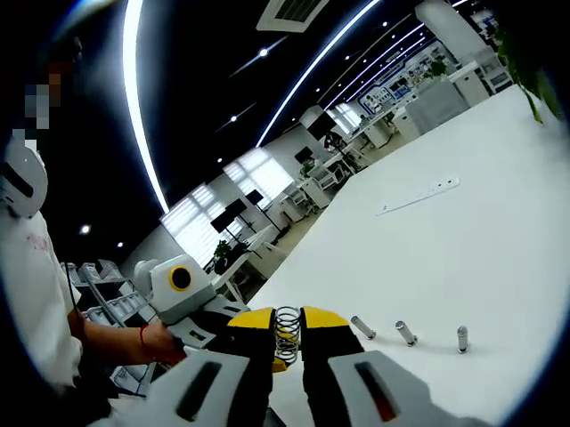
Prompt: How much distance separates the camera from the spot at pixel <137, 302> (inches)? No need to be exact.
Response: It's roughly 79 in from the lens.

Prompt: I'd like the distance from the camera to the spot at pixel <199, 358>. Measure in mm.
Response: Approximately 48 mm.

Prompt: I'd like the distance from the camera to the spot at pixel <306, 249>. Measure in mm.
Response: The depth is 798 mm.

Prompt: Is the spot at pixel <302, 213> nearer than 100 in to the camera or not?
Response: no

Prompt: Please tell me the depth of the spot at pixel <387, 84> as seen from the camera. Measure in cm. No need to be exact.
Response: 481 cm, roughly.

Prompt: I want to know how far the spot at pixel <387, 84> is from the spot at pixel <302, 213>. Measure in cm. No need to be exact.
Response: roughly 584 cm

